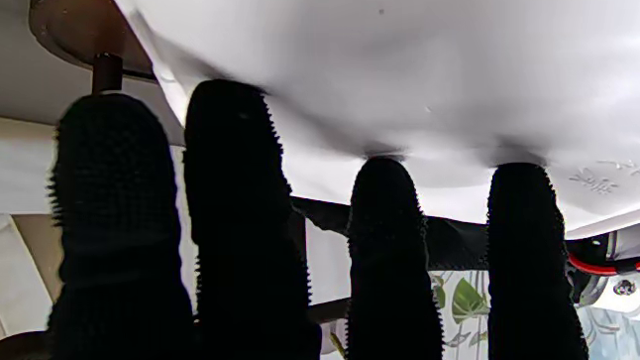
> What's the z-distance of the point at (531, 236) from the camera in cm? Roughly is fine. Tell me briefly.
Maybe 11 cm.
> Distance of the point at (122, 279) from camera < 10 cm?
Yep
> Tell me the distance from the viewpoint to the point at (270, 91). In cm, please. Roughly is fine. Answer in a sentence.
The camera is 11 cm from the point at (270, 91).
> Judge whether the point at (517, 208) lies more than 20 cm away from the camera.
Nope
